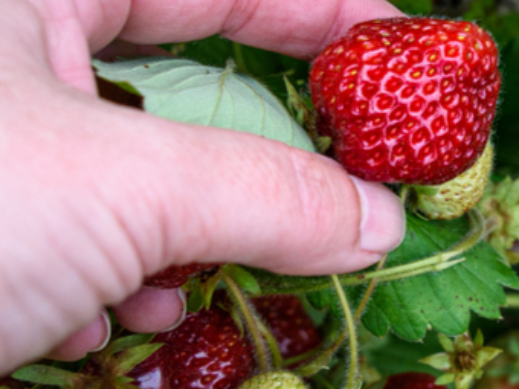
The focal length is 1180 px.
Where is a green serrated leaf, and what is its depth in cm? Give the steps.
Pixel: (206, 96)
Edge pixels: (93, 61), (309, 138)
Span in the image = √((309 - 93)² + (138 - 61)²) = 229 px
True span ≈ 4.3 cm
Depth = focal length · true span / span in the image = 1180 · 4.3 / 229 = 22.2 cm
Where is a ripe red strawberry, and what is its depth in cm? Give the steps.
Pixel: (408, 98)
Edge pixels: (318, 112), (499, 84)
Span in the image = √((499 - 318)² + (112 - 84)²) = 183 px
True span ≈ 3.5 cm
Depth = focal length · true span / span in the image = 1180 · 3.5 / 183 = 22.6 cm
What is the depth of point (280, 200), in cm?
20.1
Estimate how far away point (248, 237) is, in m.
0.200
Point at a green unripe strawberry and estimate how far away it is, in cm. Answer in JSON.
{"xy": [515, 218], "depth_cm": 27.0}
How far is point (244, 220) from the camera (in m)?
0.197
